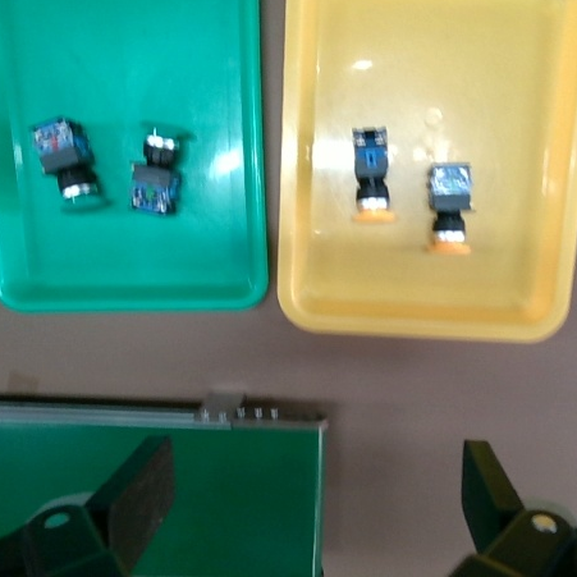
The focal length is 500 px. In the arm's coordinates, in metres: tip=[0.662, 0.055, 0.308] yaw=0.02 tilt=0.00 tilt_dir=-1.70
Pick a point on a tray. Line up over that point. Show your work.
Tray: pixel (467, 58)
Spot straight below the gripper: (340, 295)
Gap right in the picture ≈ 0.116 m
Gap up in the picture ≈ 0.215 m
Picture right, in the arm's axes = (cos(yaw), sin(yaw)) = (cos(0.02), sin(0.02)) = (1.000, 0.020)
Picture up, in the arm's axes = (-sin(yaw), cos(yaw)) = (-0.020, 1.000)
Move = gap right * picture right + gap up * picture up = 0.116 * (1.000, 0.020) + 0.215 * (-0.020, 1.000) = (0.112, 0.217) m
Target = tip + move = (0.662, 0.055) + (0.112, 0.217) = (0.774, 0.272) m
Distance to move = sqrt(0.112^2 + 0.217^2) = 0.244 m
Lined up to begin with (within 0.02 m)? 0.244 >= 0.02, so no
